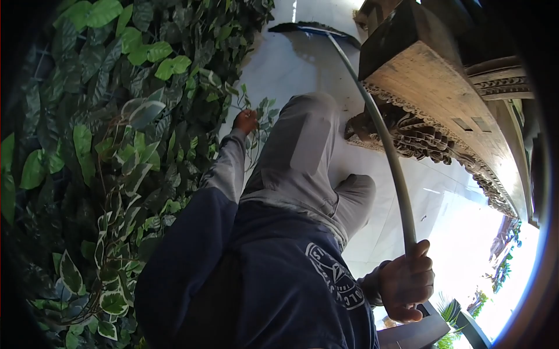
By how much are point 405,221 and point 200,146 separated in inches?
24.22

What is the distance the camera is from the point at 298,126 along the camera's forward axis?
1.313ft

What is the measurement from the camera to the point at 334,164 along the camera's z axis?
0.727 m

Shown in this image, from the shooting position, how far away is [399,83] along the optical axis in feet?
0.531

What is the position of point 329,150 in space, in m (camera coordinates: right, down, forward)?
(0.148, -0.072, 0.443)

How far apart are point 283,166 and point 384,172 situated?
63.9cm

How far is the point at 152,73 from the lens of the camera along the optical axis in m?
0.235

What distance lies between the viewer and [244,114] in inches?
21.77

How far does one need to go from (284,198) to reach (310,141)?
146mm

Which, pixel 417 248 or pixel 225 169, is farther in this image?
pixel 225 169

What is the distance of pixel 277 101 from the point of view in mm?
679

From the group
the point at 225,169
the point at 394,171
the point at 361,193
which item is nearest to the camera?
the point at 394,171

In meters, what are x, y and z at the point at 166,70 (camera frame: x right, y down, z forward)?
(-0.216, -0.220, 0.268)

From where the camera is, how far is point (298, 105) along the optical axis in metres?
0.421

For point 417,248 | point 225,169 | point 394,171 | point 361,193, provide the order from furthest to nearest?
point 361,193 > point 225,169 > point 394,171 > point 417,248

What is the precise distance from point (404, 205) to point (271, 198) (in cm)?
27.9

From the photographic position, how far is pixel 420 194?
0.733 meters

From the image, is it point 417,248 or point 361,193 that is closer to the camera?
point 417,248

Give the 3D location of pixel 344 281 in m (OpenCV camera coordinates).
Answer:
(0.102, 0.144, 0.205)

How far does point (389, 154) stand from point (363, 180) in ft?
1.393

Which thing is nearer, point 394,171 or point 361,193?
point 394,171

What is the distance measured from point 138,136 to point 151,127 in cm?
4.5

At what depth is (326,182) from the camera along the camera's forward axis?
454mm
